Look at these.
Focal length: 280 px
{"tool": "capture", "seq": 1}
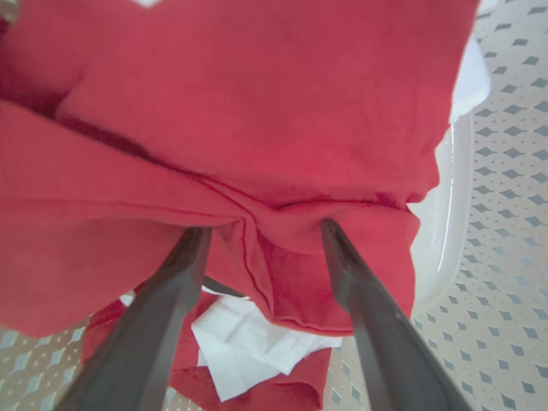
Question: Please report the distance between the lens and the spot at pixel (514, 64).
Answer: 134 millimeters.

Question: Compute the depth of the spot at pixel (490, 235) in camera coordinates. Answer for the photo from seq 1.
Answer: 162 millimeters.

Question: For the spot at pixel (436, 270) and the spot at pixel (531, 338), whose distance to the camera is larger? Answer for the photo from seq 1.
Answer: The spot at pixel (436, 270).

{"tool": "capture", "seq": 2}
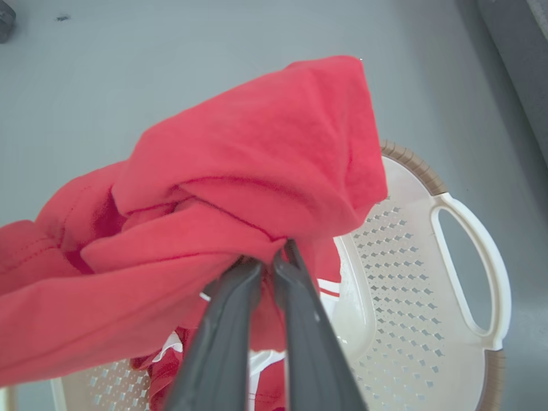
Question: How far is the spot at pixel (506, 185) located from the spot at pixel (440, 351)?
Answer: 325 millimeters.

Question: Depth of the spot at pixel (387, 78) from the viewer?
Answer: 404 millimeters.

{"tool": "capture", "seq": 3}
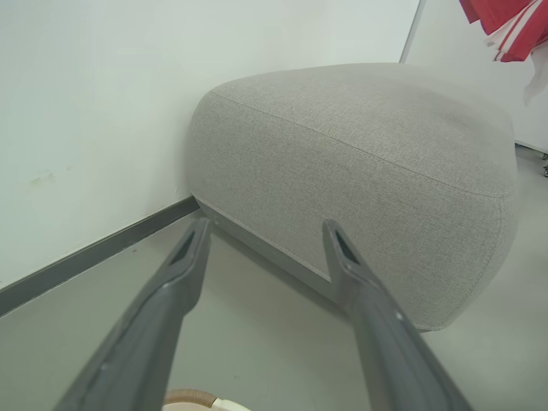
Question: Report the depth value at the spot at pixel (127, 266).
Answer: 539 millimeters.

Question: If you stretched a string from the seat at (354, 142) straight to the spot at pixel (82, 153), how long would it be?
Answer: 422 millimeters.

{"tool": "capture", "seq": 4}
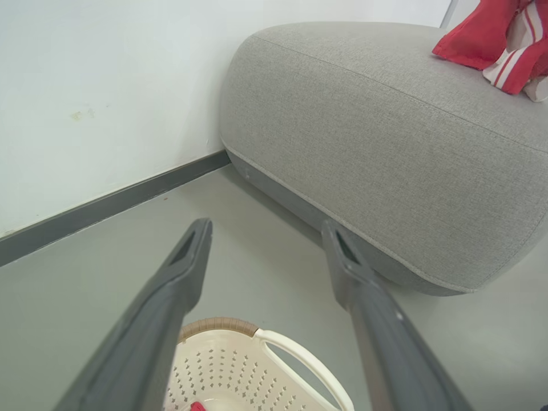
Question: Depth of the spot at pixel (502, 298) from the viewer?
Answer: 570 millimeters.

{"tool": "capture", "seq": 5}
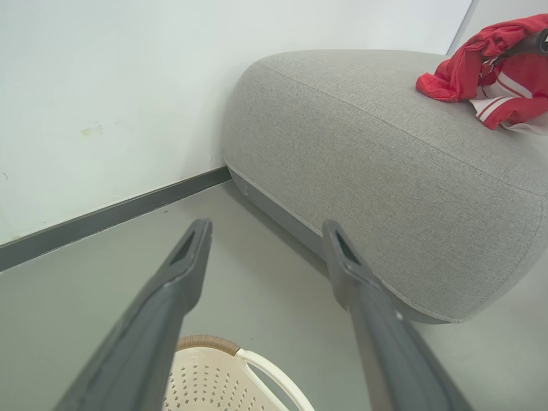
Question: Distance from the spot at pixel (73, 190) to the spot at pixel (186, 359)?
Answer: 361 millimeters.

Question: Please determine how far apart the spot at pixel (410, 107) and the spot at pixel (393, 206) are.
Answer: 144 millimeters.

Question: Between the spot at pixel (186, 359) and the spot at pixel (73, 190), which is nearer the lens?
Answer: The spot at pixel (186, 359).

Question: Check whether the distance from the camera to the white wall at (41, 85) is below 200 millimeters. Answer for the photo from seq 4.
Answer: No.

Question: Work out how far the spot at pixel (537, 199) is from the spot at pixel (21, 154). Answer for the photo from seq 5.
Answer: 676 millimeters.

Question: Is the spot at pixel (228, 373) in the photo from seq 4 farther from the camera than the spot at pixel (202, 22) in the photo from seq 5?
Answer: No.

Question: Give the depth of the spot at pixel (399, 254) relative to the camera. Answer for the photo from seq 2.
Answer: 243 millimeters.

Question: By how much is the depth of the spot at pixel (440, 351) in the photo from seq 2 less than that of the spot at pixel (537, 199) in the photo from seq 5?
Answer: 118 millimeters.

